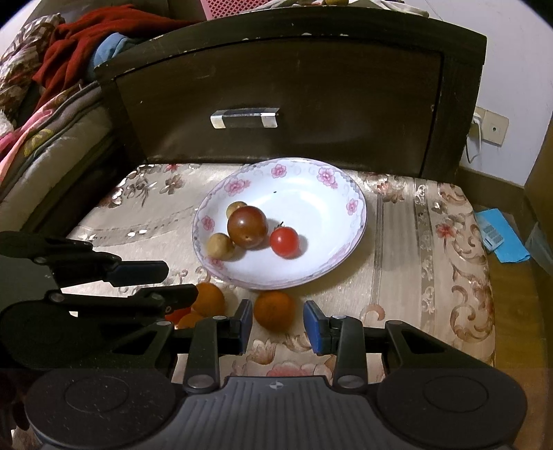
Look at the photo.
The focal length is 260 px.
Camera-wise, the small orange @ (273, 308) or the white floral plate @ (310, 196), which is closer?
The small orange
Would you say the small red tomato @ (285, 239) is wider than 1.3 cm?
Yes
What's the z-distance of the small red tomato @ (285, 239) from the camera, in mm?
About 239 mm
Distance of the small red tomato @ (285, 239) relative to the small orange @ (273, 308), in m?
About 0.068 m
